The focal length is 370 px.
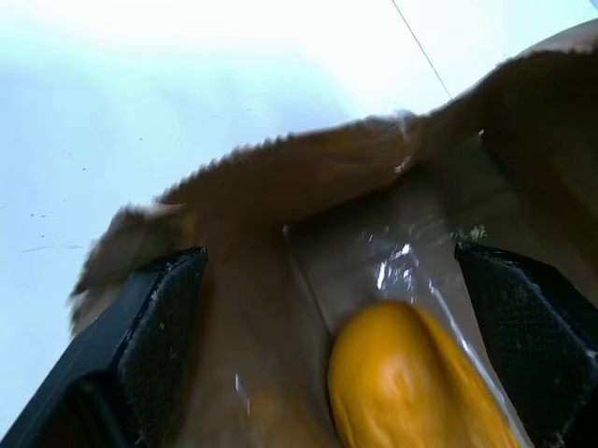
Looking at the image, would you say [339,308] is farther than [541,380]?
Yes

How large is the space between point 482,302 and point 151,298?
0.245 feet

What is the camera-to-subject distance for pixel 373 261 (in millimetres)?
169

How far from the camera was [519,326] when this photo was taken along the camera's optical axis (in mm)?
72

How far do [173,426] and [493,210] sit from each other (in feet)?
0.513

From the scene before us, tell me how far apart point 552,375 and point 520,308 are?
0.013 meters

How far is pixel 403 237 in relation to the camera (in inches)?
6.69

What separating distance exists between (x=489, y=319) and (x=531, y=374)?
0.055ft

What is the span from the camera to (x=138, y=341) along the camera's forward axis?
6.1 centimetres

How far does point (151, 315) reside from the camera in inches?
2.57

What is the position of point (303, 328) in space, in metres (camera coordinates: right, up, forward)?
(0.004, -0.040, 0.140)

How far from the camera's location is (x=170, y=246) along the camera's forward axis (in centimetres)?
8.4

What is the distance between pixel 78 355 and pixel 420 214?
0.148 meters

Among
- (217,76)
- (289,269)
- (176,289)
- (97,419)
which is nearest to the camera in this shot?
(97,419)

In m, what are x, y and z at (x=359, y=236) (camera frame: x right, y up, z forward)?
(0.030, -0.006, 0.170)

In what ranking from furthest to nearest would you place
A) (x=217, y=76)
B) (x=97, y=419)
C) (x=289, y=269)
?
(x=217, y=76), (x=289, y=269), (x=97, y=419)

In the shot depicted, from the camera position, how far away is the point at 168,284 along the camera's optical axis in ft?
0.242

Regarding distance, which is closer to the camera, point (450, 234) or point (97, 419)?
point (97, 419)

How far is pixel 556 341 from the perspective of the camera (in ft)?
0.206

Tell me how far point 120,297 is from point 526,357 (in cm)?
7.8

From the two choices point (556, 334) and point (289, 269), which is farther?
point (289, 269)

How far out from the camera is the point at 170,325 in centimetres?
7.4

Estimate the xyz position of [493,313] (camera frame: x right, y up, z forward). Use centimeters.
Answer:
(4.5, -2.1, 8.2)
